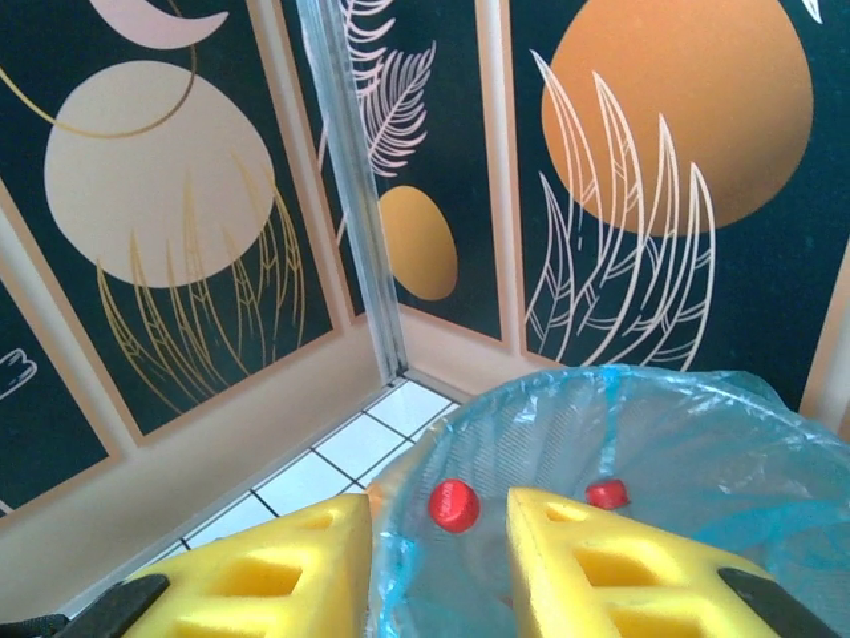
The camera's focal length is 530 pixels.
Q1. How far from the camera would you say the stiff red cap near [453, 504] is?
A1. About 32.0 centimeters.

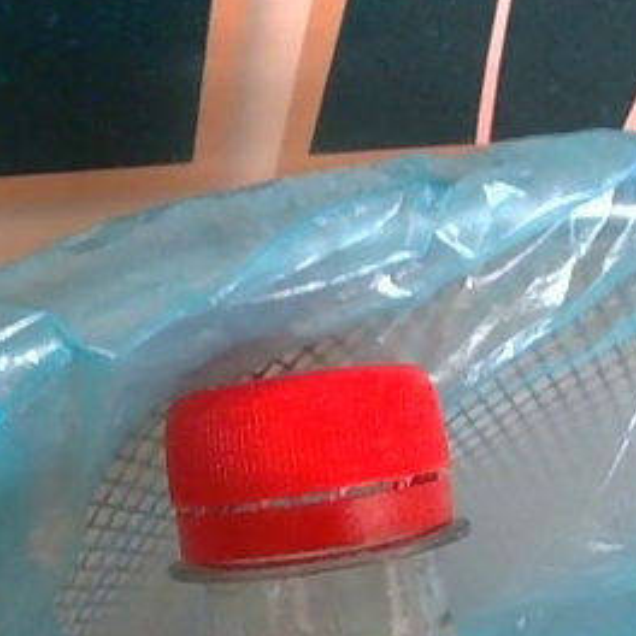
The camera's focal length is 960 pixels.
Q2. How far from the camera would you say the red cap is?
A2. About 9.1 centimeters.

